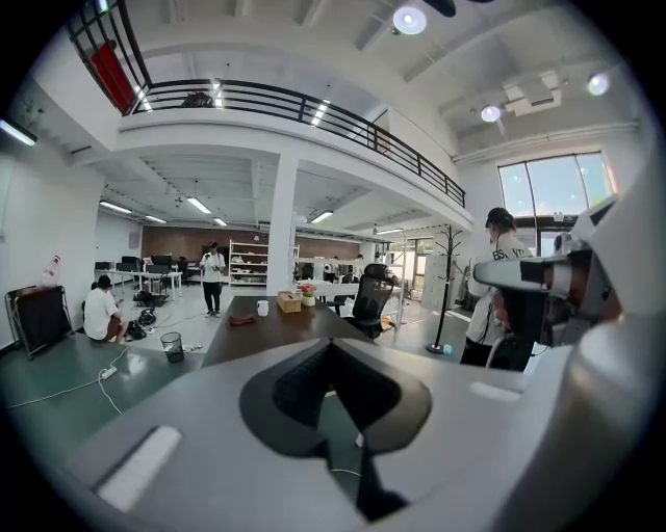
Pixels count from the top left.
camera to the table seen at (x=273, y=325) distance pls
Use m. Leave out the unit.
0.83
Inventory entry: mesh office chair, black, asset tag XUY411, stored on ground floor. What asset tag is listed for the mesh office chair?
XUY411
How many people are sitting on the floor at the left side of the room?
There is one person sitting on the floor.
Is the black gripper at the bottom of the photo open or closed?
The gripper looks open, with a gap between its fingers.
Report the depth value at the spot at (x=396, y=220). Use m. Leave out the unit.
4.11
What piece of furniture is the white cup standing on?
The dark table
